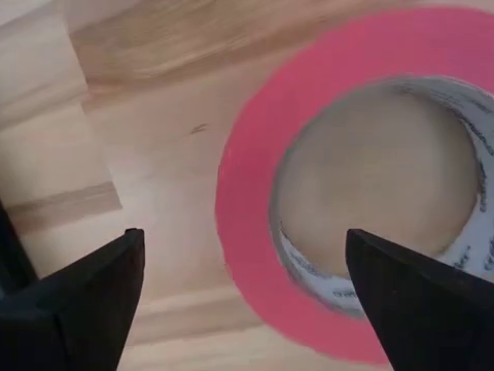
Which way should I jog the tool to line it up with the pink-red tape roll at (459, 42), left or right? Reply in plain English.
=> To bring the tool in line with the pink-red tape roll at (459, 42), nudge it right.
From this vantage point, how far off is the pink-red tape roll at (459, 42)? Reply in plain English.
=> The z-distance from the camera to the pink-red tape roll at (459, 42) is 9 cm.
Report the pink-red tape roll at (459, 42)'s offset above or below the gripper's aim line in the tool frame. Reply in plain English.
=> In the gripper frame, the vertical correction needed to align with the pink-red tape roll at (459, 42) is 6 cm up.
